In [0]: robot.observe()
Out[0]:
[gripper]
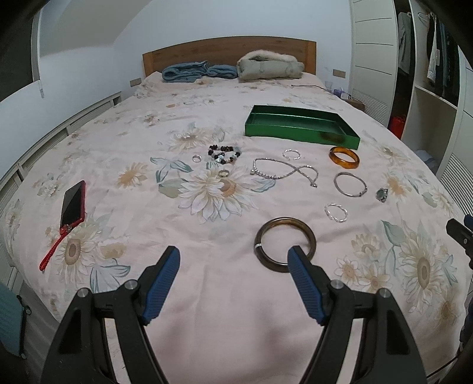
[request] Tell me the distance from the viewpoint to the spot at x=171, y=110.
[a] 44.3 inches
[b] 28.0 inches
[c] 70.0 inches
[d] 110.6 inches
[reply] b
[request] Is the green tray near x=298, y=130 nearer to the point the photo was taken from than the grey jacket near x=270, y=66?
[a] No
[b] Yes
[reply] b
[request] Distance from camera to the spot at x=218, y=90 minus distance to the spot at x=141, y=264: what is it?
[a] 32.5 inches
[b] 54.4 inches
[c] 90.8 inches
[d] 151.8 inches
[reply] a
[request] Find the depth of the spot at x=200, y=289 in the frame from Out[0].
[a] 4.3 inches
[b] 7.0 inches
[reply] b
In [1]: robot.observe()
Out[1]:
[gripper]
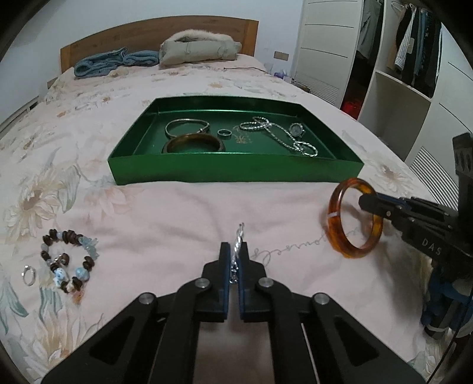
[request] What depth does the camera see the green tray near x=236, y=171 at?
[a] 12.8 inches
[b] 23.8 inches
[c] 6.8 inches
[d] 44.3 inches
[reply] c
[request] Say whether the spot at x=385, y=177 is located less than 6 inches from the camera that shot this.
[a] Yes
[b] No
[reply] b
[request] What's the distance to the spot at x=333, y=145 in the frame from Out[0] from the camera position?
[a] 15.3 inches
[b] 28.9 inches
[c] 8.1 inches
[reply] a
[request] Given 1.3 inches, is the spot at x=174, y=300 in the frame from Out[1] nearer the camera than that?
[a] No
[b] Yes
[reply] a
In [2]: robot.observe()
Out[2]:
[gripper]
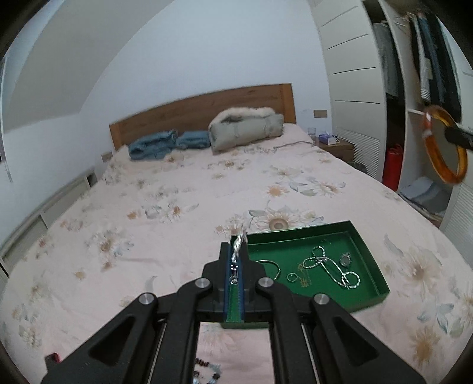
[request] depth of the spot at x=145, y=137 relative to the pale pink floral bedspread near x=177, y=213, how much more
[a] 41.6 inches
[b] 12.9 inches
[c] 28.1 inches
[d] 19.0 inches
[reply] c
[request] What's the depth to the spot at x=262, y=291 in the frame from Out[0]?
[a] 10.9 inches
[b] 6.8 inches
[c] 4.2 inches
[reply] b
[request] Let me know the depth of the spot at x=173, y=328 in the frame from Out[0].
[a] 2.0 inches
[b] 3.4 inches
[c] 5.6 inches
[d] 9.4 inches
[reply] c
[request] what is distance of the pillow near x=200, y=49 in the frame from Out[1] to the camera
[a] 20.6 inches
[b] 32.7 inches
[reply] b
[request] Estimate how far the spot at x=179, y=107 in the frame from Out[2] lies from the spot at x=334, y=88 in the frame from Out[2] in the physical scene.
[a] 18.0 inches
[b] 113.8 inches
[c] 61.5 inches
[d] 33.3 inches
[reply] c
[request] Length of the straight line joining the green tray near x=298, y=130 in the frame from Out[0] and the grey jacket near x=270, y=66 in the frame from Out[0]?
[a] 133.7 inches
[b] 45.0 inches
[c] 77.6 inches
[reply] b
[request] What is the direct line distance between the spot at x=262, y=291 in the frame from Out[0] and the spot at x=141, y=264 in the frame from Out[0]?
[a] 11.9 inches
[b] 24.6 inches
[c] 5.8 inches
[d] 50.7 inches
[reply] c
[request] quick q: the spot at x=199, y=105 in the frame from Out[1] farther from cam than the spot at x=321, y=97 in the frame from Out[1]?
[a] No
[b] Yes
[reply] a
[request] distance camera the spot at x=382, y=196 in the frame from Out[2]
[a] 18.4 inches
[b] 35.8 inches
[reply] a
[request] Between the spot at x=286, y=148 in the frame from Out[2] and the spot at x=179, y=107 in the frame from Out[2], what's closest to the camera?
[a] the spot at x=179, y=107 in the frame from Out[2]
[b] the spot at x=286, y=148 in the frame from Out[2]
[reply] b
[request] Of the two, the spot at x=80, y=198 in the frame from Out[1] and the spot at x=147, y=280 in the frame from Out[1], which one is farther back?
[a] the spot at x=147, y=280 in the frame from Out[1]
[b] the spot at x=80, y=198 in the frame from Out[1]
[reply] b
